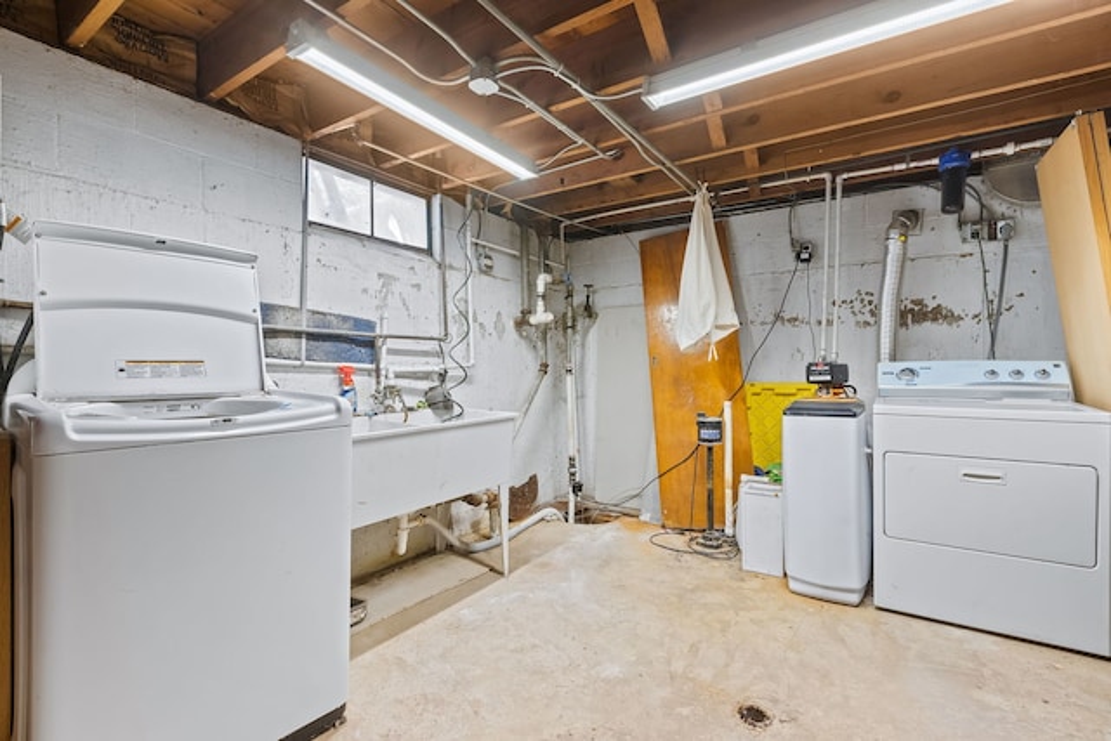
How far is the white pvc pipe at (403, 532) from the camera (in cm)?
270.5
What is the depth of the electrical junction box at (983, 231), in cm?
302.0
